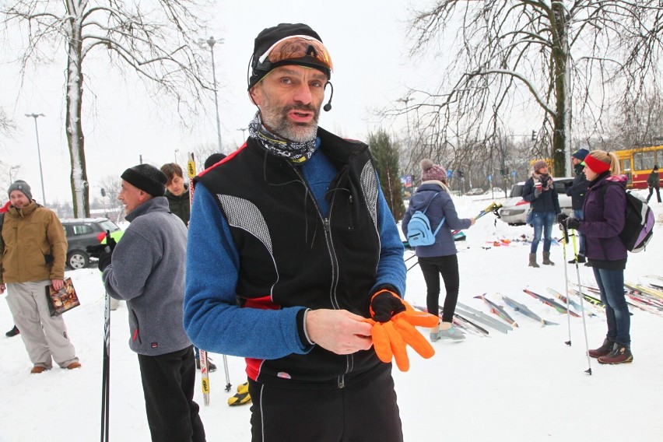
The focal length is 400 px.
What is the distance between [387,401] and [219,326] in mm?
738

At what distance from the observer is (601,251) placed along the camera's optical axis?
12.9 feet

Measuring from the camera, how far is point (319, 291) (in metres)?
1.40

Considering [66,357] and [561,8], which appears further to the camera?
[561,8]

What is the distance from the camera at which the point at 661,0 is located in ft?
28.0

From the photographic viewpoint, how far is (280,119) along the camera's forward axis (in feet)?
4.79

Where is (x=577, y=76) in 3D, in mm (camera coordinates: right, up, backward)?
(6998, 4115, -11461)

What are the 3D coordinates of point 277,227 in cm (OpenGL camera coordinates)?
(-19, -2, -138)

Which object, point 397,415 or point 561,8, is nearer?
point 397,415

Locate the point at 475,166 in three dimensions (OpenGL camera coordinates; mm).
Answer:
(4237, 1619, -11867)

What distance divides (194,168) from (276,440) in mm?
3750

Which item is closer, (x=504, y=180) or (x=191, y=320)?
(x=191, y=320)

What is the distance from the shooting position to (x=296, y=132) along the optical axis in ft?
4.82

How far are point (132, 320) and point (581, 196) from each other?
7042 mm

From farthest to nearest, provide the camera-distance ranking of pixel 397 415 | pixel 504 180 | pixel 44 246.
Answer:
pixel 504 180 → pixel 44 246 → pixel 397 415

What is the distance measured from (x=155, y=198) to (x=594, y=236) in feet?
12.9

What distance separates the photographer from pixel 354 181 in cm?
158

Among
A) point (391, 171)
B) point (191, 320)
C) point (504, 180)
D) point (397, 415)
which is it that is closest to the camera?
point (191, 320)

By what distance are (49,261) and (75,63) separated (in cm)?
878

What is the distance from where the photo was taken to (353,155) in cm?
160

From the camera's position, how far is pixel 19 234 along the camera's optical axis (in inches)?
185

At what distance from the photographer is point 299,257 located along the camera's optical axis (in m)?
1.38

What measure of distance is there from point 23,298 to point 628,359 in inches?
260
